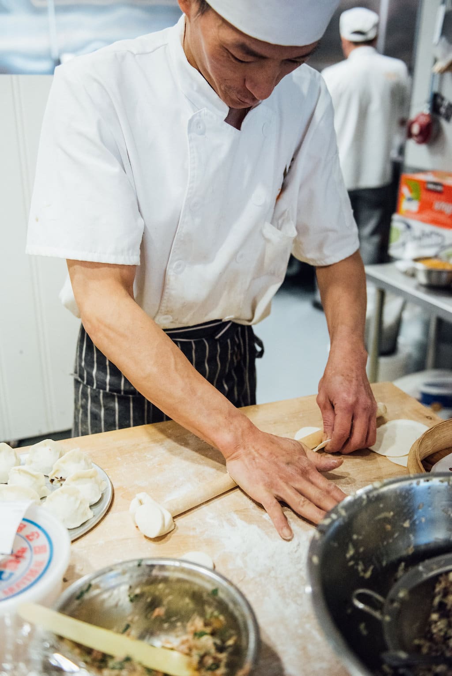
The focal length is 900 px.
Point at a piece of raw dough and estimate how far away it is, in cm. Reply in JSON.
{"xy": [397, 437], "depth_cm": 124.9}
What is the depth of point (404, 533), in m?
0.941
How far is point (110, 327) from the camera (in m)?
1.125
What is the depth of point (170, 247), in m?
1.231
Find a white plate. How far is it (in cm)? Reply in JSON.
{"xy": [94, 507], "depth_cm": 106.9}
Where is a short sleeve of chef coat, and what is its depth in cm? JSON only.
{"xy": [83, 177], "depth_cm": 110.8}
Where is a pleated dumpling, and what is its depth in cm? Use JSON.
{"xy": [68, 506], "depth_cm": 103.2}
